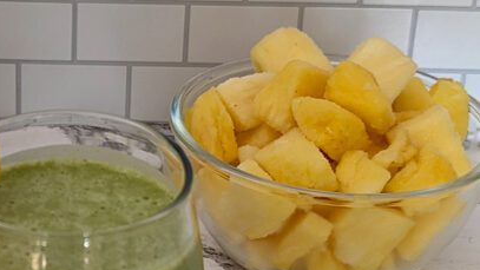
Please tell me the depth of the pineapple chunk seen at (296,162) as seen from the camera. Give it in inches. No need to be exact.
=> 30 inches.
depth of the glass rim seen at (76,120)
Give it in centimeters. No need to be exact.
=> 60 centimeters.
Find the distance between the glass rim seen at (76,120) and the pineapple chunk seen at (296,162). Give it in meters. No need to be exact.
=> 0.18 meters.
